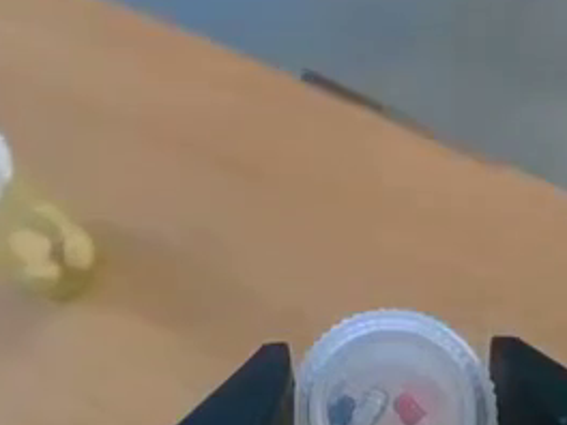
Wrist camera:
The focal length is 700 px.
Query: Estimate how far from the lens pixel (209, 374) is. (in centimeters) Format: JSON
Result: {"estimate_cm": 18.0}
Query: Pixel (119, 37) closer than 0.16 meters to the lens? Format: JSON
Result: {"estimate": false}
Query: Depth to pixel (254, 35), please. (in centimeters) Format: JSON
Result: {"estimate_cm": 134.8}
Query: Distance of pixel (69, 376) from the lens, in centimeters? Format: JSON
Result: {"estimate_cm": 18.4}
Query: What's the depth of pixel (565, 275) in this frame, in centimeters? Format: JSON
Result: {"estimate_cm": 17.9}
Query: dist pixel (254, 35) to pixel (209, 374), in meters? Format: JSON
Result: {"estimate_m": 1.227}
